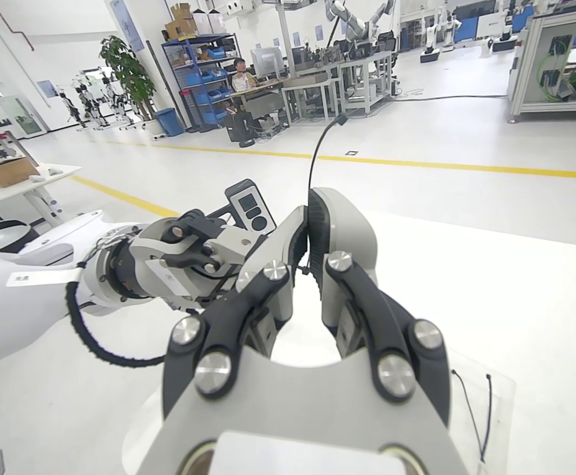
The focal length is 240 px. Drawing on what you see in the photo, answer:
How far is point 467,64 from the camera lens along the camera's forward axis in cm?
404.3

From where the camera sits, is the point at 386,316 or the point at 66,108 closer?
the point at 386,316

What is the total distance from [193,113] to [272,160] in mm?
2874

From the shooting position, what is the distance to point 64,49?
479.7 cm

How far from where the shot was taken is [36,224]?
240.1 cm

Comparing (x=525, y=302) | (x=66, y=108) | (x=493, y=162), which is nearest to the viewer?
(x=525, y=302)

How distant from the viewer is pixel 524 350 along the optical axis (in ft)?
1.051

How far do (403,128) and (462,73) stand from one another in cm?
258.8

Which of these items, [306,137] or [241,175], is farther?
[306,137]

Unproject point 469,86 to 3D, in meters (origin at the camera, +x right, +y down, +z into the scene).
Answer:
(2.902, -2.410, 3.310)

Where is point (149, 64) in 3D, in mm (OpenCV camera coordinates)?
(-2518, -3182, 4181)

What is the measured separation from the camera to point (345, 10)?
2.684 meters

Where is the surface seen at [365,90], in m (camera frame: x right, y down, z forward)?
(1.185, -2.252, 3.277)

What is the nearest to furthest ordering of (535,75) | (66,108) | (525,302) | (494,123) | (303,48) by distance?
(525,302), (535,75), (494,123), (303,48), (66,108)

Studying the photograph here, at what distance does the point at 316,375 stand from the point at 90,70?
296.33 inches

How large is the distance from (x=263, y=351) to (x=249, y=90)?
13.718 ft

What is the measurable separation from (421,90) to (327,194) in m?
5.037

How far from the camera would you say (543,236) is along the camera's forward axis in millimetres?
1201

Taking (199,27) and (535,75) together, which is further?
(199,27)

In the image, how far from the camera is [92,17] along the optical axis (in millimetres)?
4757

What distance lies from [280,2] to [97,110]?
4814 mm

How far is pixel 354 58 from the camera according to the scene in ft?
10.738

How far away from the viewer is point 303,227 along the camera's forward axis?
11.2cm
